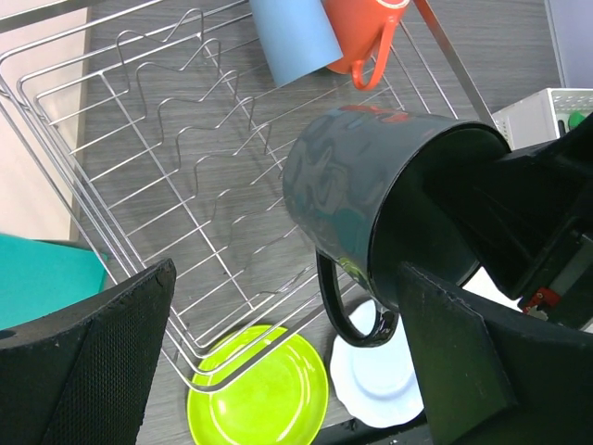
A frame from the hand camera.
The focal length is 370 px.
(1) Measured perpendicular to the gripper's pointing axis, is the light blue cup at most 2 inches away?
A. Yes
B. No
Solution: A
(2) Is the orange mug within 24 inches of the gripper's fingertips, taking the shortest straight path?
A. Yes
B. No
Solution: A
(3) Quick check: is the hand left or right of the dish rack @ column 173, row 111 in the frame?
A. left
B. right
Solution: B
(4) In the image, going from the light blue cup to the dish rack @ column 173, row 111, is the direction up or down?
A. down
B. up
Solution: A
